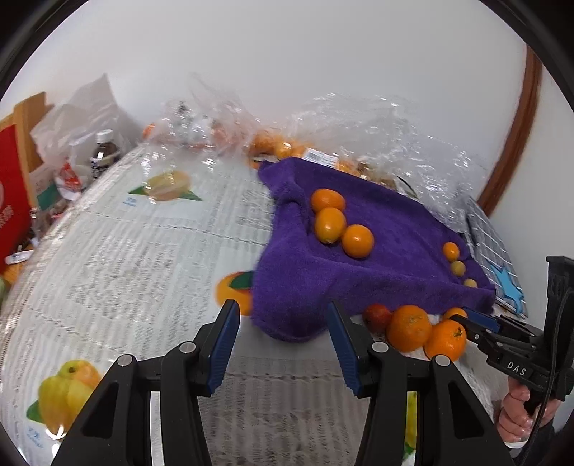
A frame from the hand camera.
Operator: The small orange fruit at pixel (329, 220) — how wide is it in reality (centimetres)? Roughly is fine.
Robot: about 3 centimetres
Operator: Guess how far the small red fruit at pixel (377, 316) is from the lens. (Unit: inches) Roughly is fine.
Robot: about 6 inches
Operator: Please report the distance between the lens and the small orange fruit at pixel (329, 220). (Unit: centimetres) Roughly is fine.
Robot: about 21 centimetres
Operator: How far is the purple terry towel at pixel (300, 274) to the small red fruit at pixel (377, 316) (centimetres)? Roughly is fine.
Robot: about 8 centimetres
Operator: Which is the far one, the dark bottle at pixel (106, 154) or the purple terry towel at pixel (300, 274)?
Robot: the dark bottle
